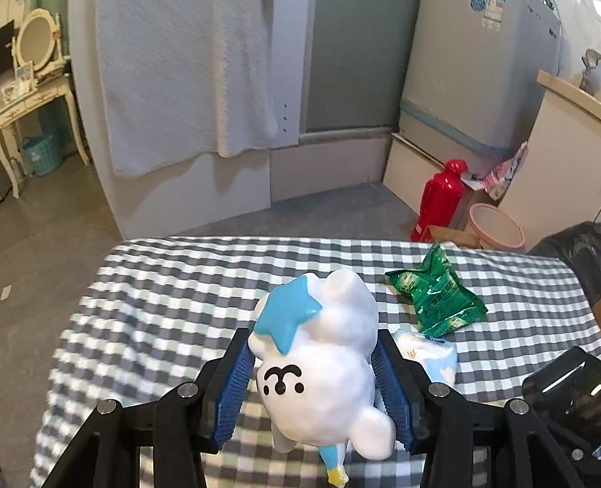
Is the spot at pixel <234, 118> nearer to the point the photo was taken from than the checked tablecloth at <160, 297>? Yes or no?
no
Is the spot at pixel <357, 88> nearer to the point the photo was taken from than the spot at pixel <172, 400>? Yes or no?
no
Is the spot at pixel <110, 103> nearer to the point the photo was taken from than the spot at pixel <267, 164>? Yes or no?
yes
Is the spot at pixel <395, 253> nearer to the point the photo was taken from than the spot at pixel <421, 324>? Yes or no?
no
Taking depth into account, what's the distance between the spot at pixel <421, 324> and the checked tablecloth at <160, 297>? No need to be exact. Reply in plain English.
It's about 9 inches.
